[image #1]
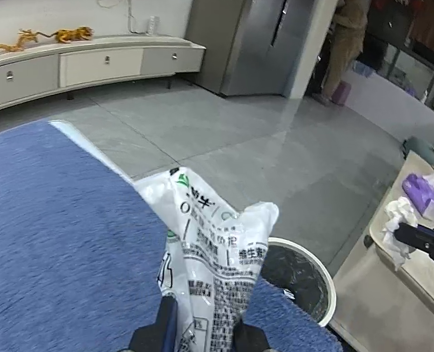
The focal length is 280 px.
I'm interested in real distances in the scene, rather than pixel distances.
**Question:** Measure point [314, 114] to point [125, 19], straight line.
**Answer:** around 74.9in

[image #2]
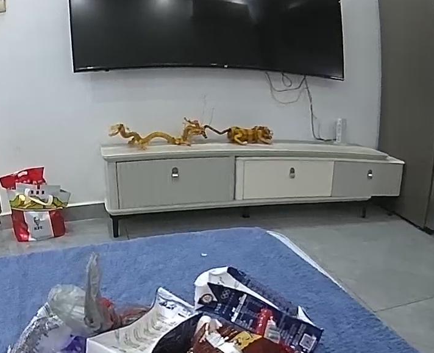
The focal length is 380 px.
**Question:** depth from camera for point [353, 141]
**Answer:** around 95.8in

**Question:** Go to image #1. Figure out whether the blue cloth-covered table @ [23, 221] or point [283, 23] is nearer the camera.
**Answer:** the blue cloth-covered table @ [23, 221]

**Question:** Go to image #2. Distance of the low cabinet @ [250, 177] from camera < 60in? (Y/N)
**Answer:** N

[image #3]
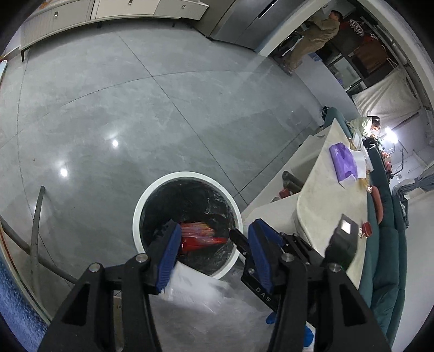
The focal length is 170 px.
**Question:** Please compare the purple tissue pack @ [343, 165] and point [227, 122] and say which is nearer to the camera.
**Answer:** the purple tissue pack @ [343, 165]

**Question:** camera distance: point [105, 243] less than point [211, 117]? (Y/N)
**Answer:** Y

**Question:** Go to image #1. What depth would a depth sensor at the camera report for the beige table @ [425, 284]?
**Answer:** around 16.8in

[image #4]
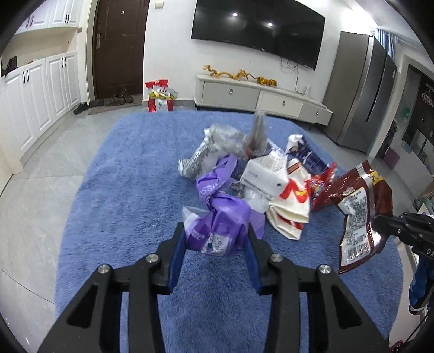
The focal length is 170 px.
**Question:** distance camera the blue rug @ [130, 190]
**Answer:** around 8.9in

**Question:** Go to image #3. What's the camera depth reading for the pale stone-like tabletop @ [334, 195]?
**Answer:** around 15.7in

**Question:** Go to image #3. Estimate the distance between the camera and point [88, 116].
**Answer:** around 20.1in

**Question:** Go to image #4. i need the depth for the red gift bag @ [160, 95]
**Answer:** around 58.2in

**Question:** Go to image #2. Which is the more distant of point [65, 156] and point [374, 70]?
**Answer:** point [374, 70]

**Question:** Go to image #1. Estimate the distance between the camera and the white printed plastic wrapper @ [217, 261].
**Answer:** around 4.0in

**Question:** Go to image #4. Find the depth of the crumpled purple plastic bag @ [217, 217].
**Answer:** around 4.4in

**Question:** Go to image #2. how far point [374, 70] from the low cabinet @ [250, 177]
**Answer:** around 50.8in

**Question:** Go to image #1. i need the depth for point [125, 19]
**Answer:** around 70.2in

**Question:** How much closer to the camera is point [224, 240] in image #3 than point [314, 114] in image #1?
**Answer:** 87.9in

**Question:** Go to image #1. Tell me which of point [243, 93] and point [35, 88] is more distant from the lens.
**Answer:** point [243, 93]

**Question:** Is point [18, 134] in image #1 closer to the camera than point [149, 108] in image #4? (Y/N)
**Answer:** Y

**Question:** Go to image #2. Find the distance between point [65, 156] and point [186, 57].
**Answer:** around 33.2in

